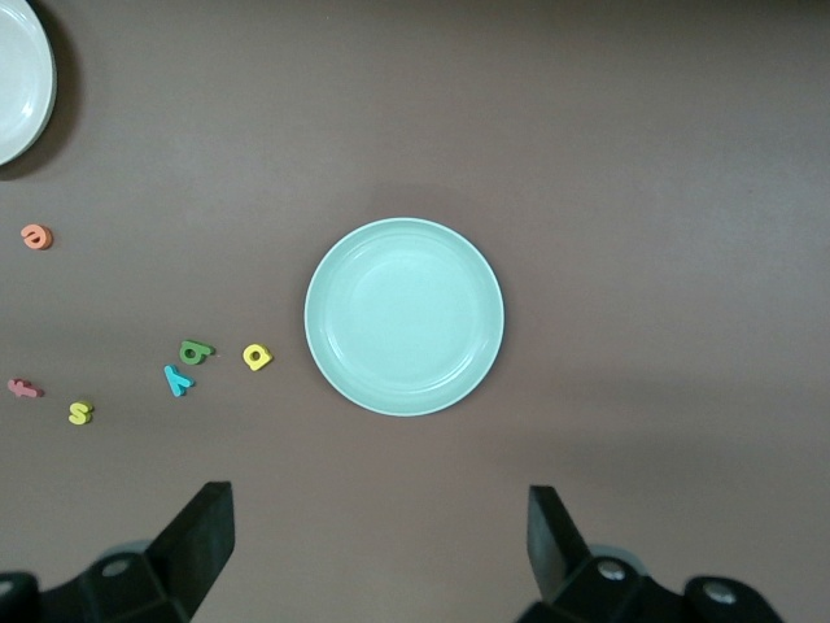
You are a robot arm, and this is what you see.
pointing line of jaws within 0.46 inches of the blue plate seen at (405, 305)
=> no
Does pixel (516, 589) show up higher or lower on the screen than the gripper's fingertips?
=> Pixel (516, 589) is lower in the 2D image.
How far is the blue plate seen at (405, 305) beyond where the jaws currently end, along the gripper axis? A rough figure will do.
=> Something like 0.36 meters.
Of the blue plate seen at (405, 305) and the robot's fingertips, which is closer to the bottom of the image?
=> The robot's fingertips are nearer the bottom of the image than the blue plate seen at (405, 305).
